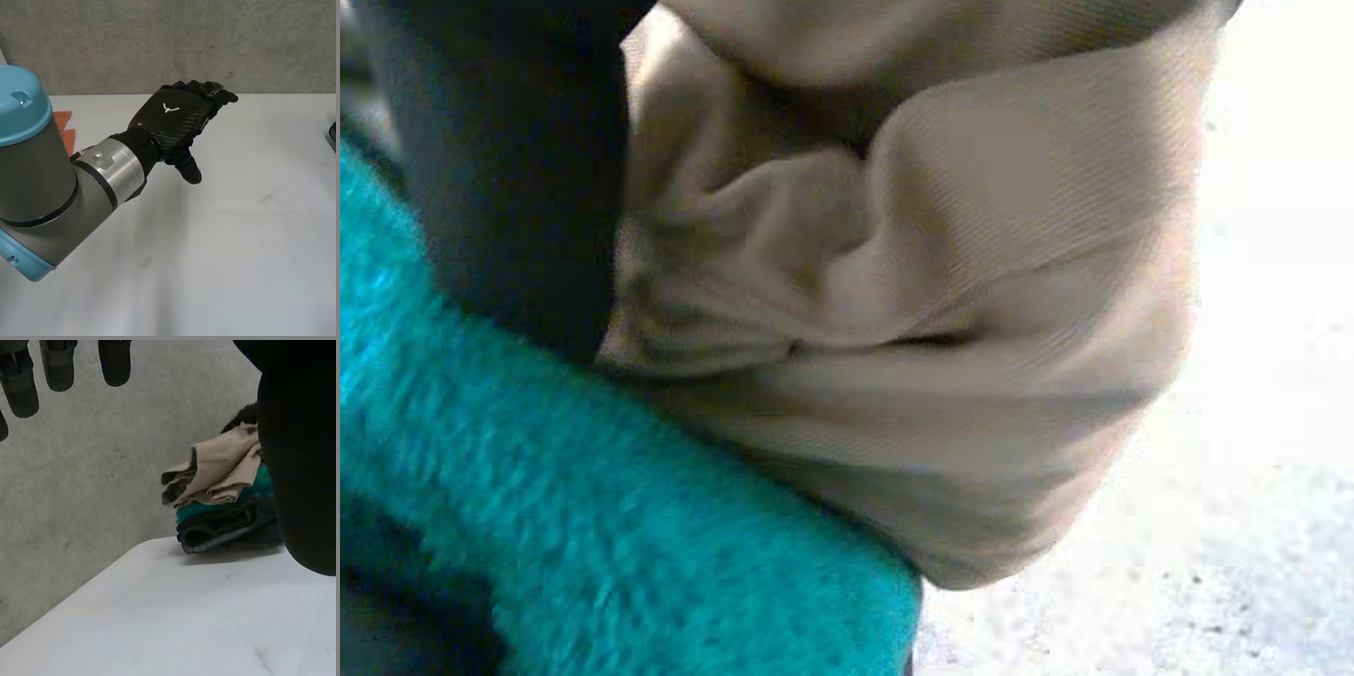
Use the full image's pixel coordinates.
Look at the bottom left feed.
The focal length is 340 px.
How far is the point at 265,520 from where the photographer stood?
58.7 centimetres

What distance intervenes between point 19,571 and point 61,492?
21.6 centimetres

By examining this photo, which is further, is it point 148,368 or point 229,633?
point 148,368

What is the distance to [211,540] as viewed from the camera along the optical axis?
62.8 cm

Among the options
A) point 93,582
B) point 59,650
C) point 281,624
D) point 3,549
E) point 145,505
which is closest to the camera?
point 281,624

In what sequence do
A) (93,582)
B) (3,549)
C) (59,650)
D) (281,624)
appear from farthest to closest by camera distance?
1. (93,582)
2. (3,549)
3. (59,650)
4. (281,624)

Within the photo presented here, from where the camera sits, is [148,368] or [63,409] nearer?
[63,409]

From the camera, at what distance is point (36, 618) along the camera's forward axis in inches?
27.21

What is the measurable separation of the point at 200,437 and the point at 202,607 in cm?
94.9

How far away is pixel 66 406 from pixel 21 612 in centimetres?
51.3

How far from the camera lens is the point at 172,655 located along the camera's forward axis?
0.416m

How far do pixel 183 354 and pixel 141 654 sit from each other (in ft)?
3.940

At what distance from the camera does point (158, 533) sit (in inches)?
41.59

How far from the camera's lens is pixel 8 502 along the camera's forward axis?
68.5 centimetres

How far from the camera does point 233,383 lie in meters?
1.665

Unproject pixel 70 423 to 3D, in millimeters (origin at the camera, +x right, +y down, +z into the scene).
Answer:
(-251, -218, 854)

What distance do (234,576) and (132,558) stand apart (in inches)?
13.99

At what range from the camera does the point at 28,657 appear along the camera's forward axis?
1.761 feet

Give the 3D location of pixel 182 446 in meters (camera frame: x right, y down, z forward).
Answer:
(0.050, -0.222, 1.239)

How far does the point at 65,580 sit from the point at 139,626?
0.321 meters

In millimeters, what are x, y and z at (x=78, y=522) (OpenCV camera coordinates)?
(-223, 34, 823)

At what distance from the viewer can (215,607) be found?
0.492 meters
